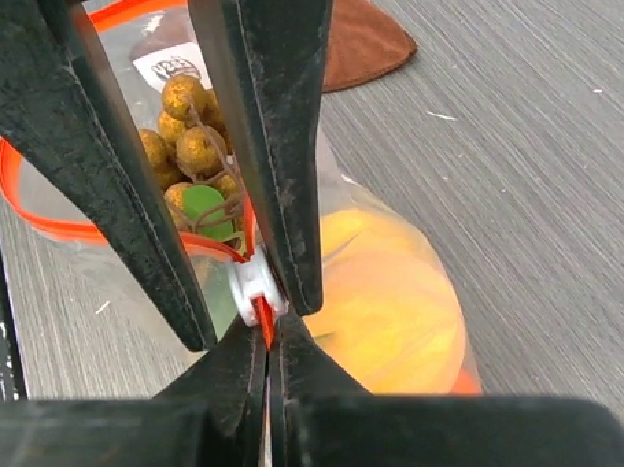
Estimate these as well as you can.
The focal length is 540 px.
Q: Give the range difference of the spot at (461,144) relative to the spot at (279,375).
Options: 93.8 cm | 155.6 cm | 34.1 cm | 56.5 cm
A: 34.1 cm
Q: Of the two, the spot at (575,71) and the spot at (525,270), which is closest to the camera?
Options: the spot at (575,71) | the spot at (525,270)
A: the spot at (525,270)
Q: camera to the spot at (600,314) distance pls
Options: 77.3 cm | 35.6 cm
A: 35.6 cm
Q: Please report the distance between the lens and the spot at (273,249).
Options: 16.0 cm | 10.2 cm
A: 10.2 cm
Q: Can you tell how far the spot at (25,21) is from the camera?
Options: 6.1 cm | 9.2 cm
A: 6.1 cm
